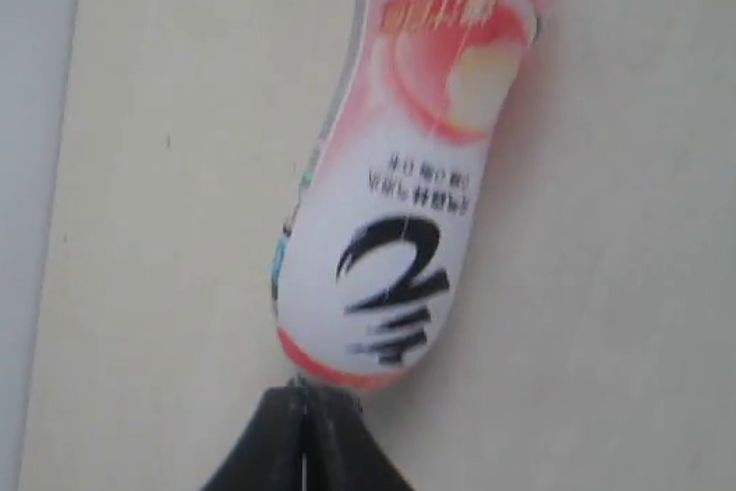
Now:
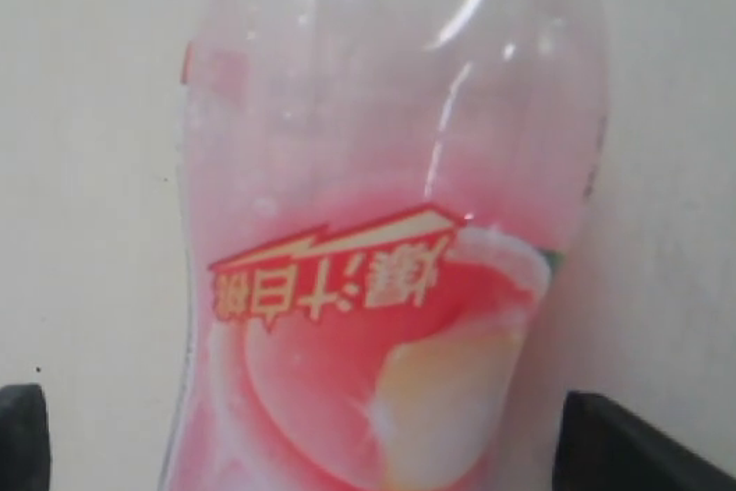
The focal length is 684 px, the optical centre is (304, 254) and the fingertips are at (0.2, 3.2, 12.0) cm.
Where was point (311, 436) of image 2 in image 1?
[419, 93]
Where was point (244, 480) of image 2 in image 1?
[383, 114]
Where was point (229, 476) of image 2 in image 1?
[375, 112]
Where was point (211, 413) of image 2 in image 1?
[368, 84]
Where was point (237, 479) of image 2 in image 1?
[380, 113]
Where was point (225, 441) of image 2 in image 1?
[375, 96]
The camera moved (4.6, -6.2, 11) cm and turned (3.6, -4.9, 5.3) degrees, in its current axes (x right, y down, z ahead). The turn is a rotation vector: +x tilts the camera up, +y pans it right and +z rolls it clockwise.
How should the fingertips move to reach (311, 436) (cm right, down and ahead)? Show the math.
Match in image 1: (419, 93)
Lens distortion: small
With the camera's turn undone = (419, 93) rotated by (-3.6, 4.9, -5.3) degrees = (465, 123)
Parallax in y = 123 - 436 = -313 px
Pixels from centre = 123 - 254 = -131 px
Depth = (focal length * move down - pixels from centre * move ahead) / parallax = (684 * (-6.2) - (-131) * 11) / (-313) = (-4240.8 - (-1441)) / (-313) = -2799.8 / (-313) = 8.9 cm
Right of the camera = (x - centre x) * depth / focal length = (311 - 304) * 8.9 / 684 = 0.1 cm
Down from the camera = (y - centre y) * depth / focal length = (436 - 254) * 8.9 / 684 = 2.4 cm
Offset = (right, down, depth) - fingertips = (0.1, 2.4, 8.9) - (0.2, 3.2, 12.0) = (-0.1, -0.8, -3.1) cm
Is that point where the fingertips would close? no
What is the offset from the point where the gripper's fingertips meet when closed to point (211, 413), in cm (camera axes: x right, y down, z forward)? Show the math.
Match in image 1: (368, 84)
Lens distortion: small
With the camera's turn undone = (368, 84) rotated by (-3.6, 4.9, -5.3) degrees = (412, 120)
Parallax in y = 120 - 413 = -293 px
Pixels from centre = 120 - 254 = -134 px
Depth = (focal length * move down - pixels from centre * move ahead) / parallax = (684 * (-6.2) - (-134) * 11) / (-293) = (-4240.8 - (-1474)) / (-293) = -2766.8 / (-293) = 9.4 cm
Right of the camera = (x - centre x) * depth / focal length = (211 - 304) * 9.4 / 684 = -1.3 cm
Down from the camera = (y - centre y) * depth / focal length = (413 - 254) * 9.4 / 684 = 2.2 cm
Offset = (right, down, depth) - fingertips = (-1.3, 2.2, 9.4) - (0.2, 3.2, 12.0) = (-1.5, -1.0, -2.6) cm
Is that point where the fingertips would close? no
